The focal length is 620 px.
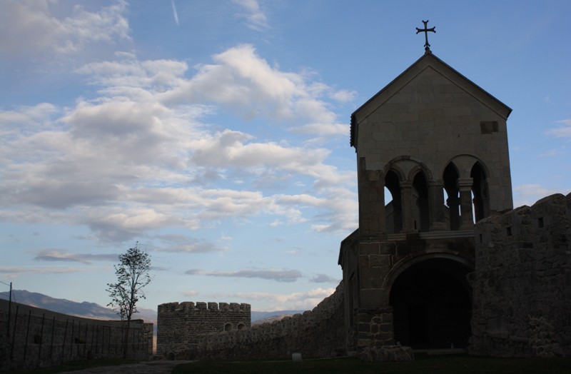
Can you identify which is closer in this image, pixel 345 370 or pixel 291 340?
pixel 345 370

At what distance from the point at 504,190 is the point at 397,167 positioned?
12.5ft

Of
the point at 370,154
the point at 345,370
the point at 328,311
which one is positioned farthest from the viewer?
the point at 328,311

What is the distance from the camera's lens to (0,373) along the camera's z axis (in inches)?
635

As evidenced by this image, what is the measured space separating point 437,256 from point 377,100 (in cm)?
599

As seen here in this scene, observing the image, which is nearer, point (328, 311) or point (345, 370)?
point (345, 370)

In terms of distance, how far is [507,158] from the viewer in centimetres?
2198

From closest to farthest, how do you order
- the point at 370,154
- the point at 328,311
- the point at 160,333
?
the point at 370,154, the point at 328,311, the point at 160,333

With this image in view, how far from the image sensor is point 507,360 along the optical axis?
49.6ft

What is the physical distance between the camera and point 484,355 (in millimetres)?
17812

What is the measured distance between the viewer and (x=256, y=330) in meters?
38.3

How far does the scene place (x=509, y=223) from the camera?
16938 mm

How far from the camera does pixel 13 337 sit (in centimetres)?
1809

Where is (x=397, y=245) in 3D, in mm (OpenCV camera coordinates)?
(3791, 1986, 20984)

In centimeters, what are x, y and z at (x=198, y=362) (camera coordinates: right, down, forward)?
(-310, 627, 2225)

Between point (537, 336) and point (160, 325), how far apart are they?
34.6m

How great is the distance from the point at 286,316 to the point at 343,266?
8.30 metres

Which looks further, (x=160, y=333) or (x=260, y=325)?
(x=160, y=333)

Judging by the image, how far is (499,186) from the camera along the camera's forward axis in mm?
21688

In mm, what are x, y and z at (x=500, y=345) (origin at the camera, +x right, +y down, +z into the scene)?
(5885, 4343, 17016)

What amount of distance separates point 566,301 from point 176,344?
113 ft

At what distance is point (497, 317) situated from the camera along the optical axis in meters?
17.5

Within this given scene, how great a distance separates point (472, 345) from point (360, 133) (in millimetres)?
8106
